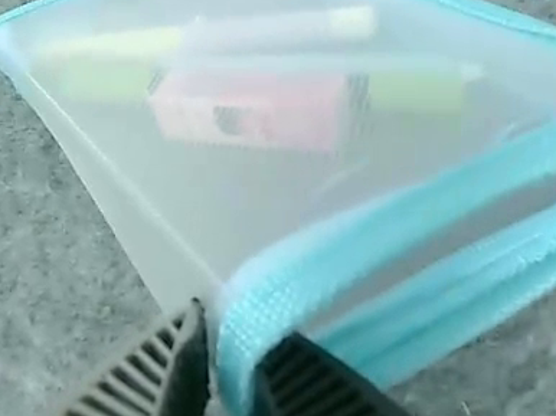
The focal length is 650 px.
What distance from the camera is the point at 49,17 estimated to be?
244 millimetres

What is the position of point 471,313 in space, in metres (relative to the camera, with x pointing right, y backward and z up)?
(0.045, -0.152, -0.025)

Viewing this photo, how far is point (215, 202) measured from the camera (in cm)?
19.0

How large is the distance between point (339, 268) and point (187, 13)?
0.142m

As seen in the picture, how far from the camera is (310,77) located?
209mm

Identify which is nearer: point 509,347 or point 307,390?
point 307,390

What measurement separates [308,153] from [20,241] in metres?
0.096

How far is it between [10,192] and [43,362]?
0.061m

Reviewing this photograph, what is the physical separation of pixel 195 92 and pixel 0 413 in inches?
4.44

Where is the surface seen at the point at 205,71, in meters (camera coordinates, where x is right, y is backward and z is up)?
(-0.024, -0.218, 0.046)

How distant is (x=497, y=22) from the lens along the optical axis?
20.8 centimetres

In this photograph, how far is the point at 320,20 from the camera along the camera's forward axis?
0.221 metres

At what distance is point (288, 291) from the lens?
11.9cm

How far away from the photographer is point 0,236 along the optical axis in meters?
0.209

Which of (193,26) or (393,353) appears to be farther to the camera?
(193,26)

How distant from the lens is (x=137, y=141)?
20.5 centimetres
